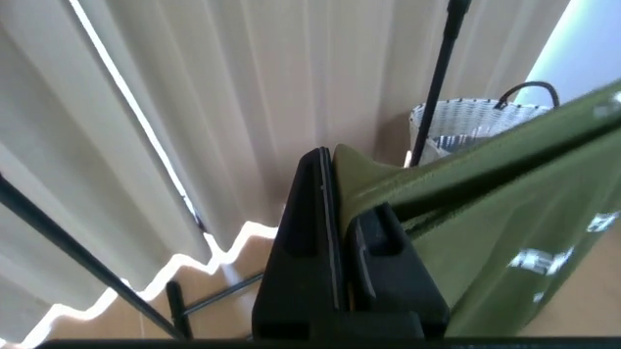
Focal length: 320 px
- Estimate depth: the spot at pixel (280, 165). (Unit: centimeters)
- It's roughly 97.8 cm from the lens.
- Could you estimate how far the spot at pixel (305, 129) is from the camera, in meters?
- Around 0.885 m.
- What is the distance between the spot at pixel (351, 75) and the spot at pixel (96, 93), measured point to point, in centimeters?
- Estimated: 58.2 cm.
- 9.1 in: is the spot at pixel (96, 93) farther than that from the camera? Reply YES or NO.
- YES.
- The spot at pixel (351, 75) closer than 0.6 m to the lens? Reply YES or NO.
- NO.
